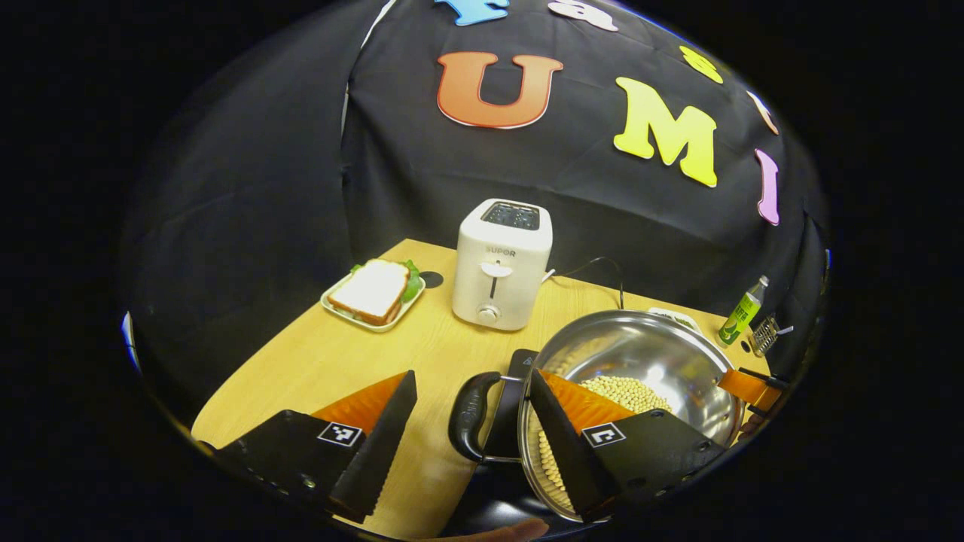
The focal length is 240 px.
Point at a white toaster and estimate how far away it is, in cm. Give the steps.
Pixel: (507, 228)
Edge pixels: (457, 254), (544, 273)
Size in pixels = √((544 − 457)² + (273 − 254)²) = 89 px
Real size ≈ 10.8 cm
Depth = focal length × real size / size in pixels = 240 × 10.8 / 89 = 29.1 cm
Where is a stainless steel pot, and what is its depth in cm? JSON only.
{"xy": [617, 343], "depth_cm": 22.2}
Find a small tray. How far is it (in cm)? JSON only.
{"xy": [376, 328], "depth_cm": 27.1}
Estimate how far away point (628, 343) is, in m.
0.222
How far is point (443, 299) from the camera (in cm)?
37.2
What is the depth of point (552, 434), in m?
0.089
